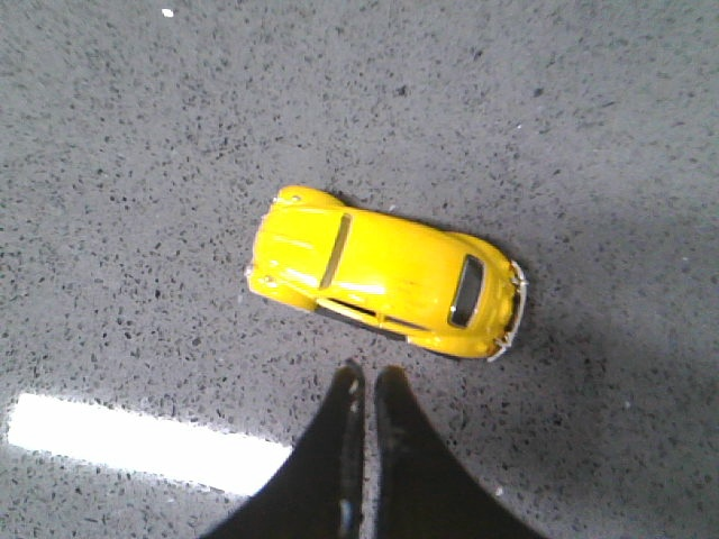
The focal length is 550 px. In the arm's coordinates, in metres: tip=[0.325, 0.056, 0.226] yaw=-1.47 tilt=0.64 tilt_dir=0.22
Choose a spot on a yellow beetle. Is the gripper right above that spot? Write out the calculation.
Yellow beetle: pixel (440, 289)
Spot straight below the gripper: (391, 408)
Error right in the picture ≈ 0.021 m
Error up in the picture ≈ 0.040 m
Picture right, in the arm's axes = (cos(yaw), sin(yaw)) = (cos(-1.47), sin(-1.47)) = (0.101, -0.995)
Picture up, in the arm's axes = (-sin(yaw), cos(yaw)) = (0.995, 0.101)
Move = error right · picture right + error up · picture up = 0.021 · (0.101, -0.995) + 0.040 · (0.995, 0.101) = (0.042, -0.017) m
New position = tip + move = (0.325, 0.056) + (0.042, -0.017) = (0.367, 0.039) m
Distance to move = √(0.042² + (-0.017)²) = 0.045 m
Lined up (within 0.02 m)? 0.045 ≥ 0.02, so no
